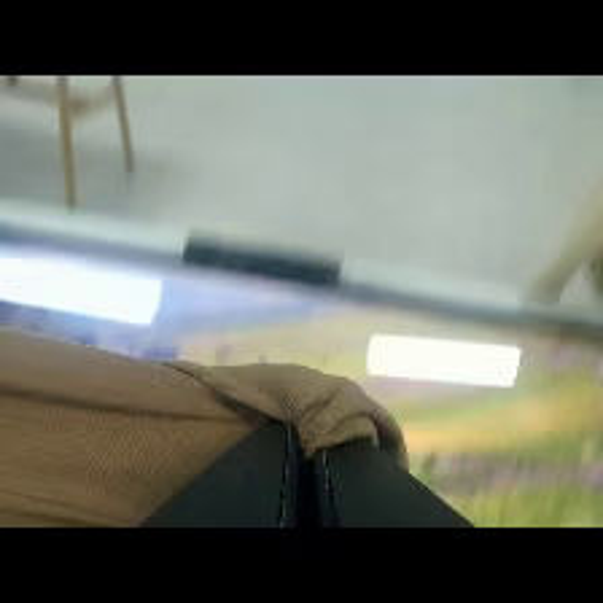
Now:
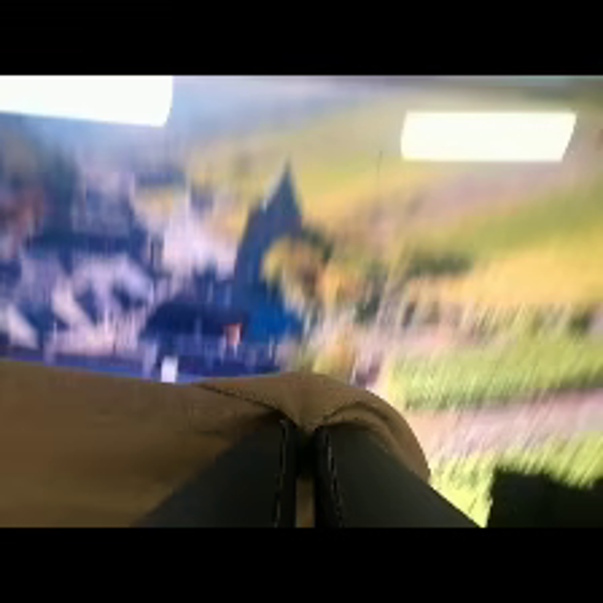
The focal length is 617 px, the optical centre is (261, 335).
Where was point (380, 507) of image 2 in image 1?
on the gripper
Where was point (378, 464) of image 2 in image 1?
on the gripper
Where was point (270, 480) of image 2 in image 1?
on the gripper
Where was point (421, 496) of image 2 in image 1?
on the gripper
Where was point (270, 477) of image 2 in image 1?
on the gripper
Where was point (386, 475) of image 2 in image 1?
on the gripper
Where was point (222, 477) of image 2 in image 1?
on the gripper
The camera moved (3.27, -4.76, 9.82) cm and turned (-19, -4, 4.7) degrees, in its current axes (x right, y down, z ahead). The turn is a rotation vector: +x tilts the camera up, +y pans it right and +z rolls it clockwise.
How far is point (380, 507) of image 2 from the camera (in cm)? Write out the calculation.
Same point in image 1: it moves with the camera, so can't triangulate
Depth by eye ≈ 10.8 cm
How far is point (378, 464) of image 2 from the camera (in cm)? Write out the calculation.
Same point in image 1: it moves with the camera, so can't triangulate
Depth by eye ≈ 12.8 cm
